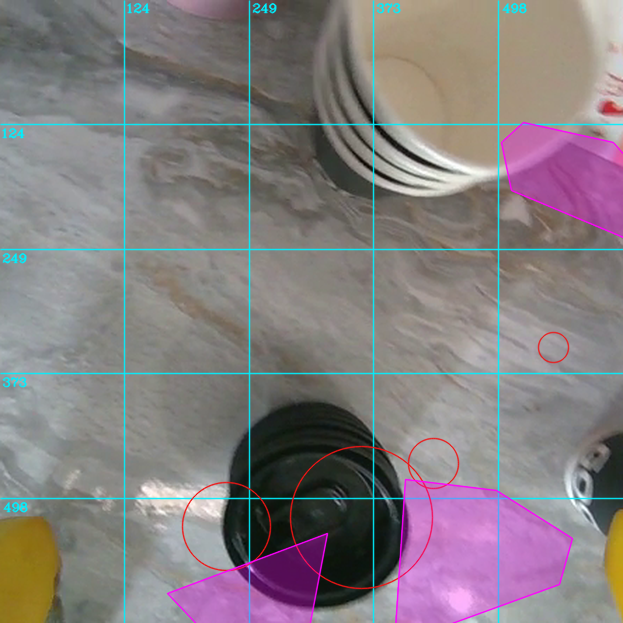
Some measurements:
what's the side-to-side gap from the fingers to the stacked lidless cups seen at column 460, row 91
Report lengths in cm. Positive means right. 6.2
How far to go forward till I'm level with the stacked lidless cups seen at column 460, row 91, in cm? 21.3
